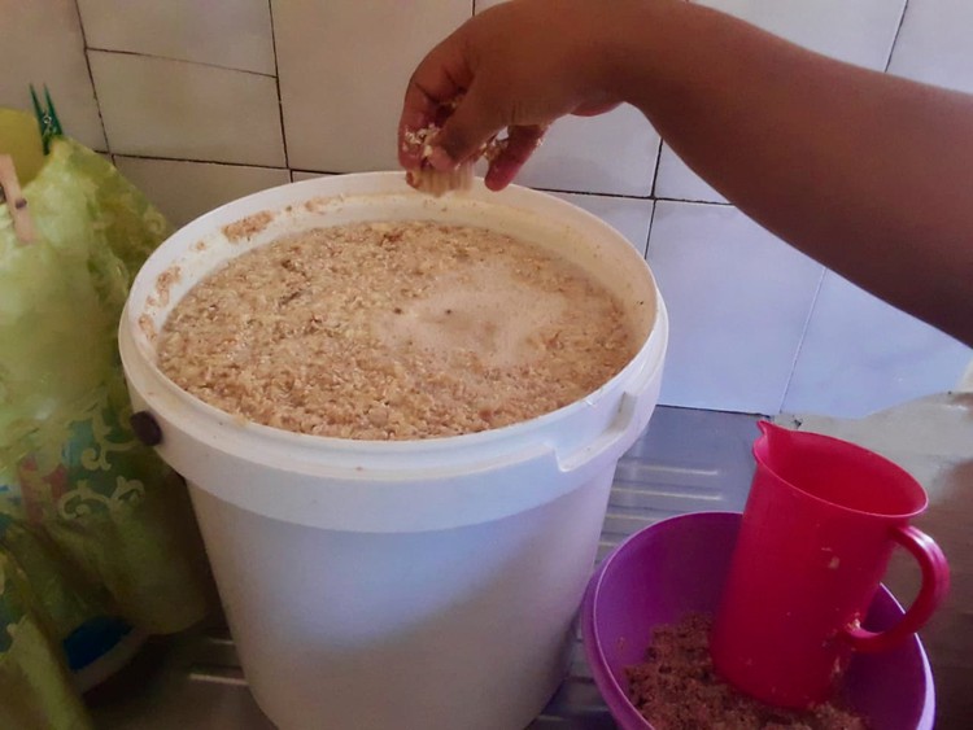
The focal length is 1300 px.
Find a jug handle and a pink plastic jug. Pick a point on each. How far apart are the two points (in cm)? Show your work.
Jug handle: pixel (923, 599), depth: about 77.2 cm
Pink plastic jug: pixel (817, 565), depth: about 78.1 cm
Gap in the image plane: about 6.3 cm
Depth gap = 78.1 - 77.2 = 0.9 cm
Distance = sqrt(gap in the image plane^2 + depth gap^2) = sqrt(6.3^2 + 0.9^2) = 6.4 cm
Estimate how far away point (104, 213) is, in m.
0.894
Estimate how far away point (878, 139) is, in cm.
65.9
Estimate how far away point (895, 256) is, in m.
0.660
